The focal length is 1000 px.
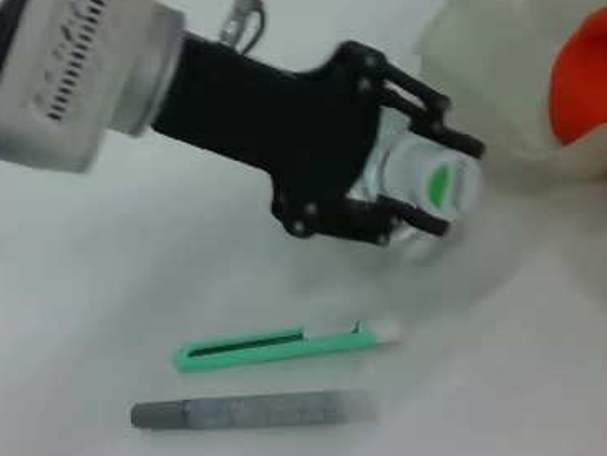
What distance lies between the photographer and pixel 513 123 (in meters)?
0.571

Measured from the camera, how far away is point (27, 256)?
68.4 centimetres

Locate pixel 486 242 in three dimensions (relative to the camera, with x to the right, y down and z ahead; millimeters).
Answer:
(95, 8, 526)

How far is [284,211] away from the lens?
449 mm

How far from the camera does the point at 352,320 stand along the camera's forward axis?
51.9 centimetres

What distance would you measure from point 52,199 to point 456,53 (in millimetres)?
320

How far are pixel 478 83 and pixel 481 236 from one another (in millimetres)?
99

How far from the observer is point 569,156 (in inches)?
19.96

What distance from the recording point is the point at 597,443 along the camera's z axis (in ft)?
1.362

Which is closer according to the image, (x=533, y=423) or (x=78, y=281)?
(x=533, y=423)

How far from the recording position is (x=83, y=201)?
71.0cm

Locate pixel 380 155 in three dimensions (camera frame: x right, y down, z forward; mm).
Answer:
(35, -33, 449)

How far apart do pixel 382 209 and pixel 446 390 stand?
0.287ft

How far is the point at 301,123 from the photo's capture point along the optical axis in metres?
0.427

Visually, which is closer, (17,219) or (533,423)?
(533,423)

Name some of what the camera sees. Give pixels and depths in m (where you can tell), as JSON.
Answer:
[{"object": "clear bottle", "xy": [440, 189]}, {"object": "knife", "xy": [291, 345], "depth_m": 0.512}, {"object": "fruit plate", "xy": [506, 57], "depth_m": 0.602}]

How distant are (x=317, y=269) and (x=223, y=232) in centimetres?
8.5

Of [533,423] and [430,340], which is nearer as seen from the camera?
[533,423]
